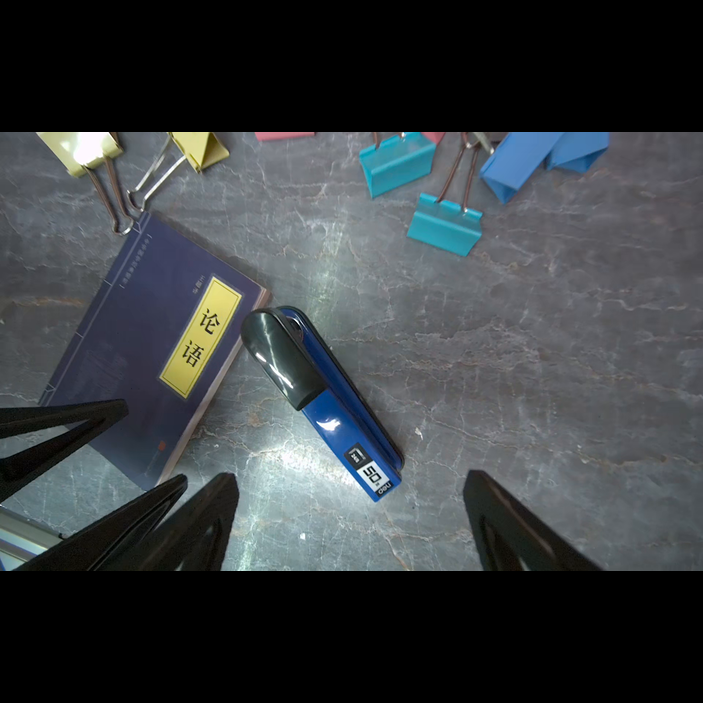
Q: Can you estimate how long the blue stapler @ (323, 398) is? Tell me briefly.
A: Estimated 14.2 centimetres.
